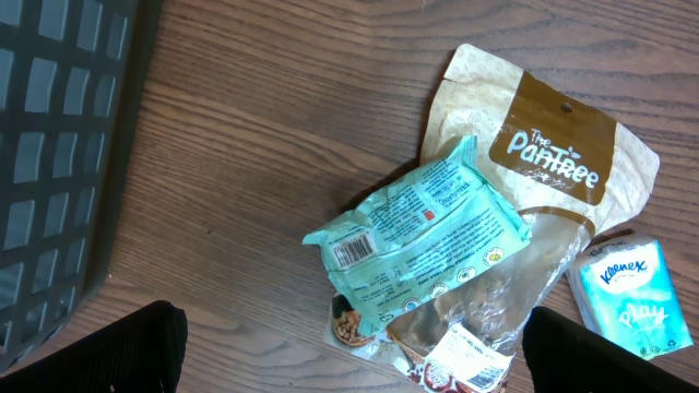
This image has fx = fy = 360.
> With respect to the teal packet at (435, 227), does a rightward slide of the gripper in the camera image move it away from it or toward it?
toward it
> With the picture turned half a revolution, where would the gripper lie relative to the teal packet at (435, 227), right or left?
right
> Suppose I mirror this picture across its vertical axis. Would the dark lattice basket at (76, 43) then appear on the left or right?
right
